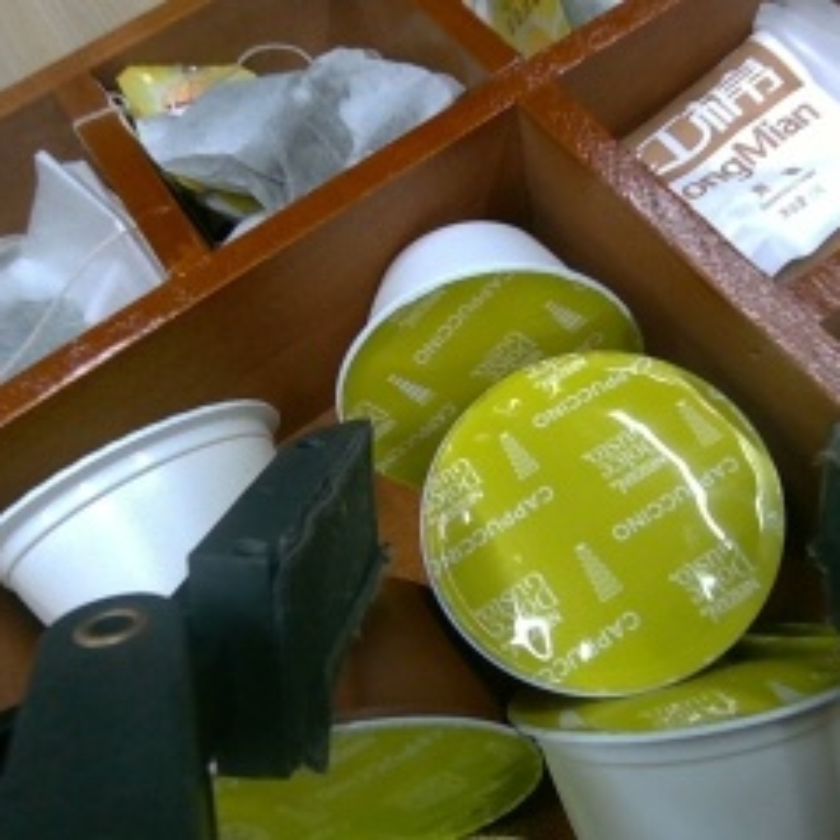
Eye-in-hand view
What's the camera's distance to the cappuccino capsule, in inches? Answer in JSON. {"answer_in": 4.2}
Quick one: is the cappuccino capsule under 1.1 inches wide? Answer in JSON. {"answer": false}
